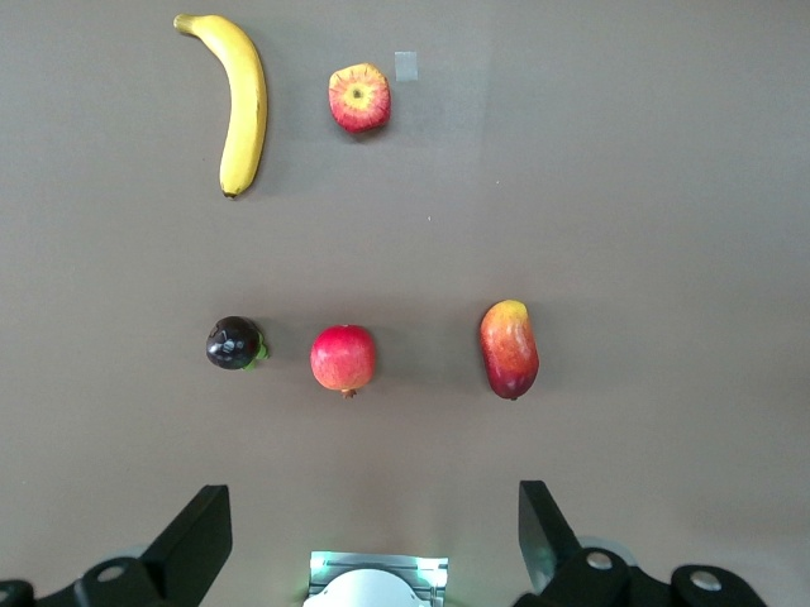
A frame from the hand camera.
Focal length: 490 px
### For a person standing opposite the camera and facing it, which side of the apple at pixel [358, 87] is the banana at pixel [220, 34] on from their point of view, right or left?
right

### Which object has less sideways clearance from the picture's left border, the banana at pixel [220, 34] or the apple at pixel [358, 87]?
the banana

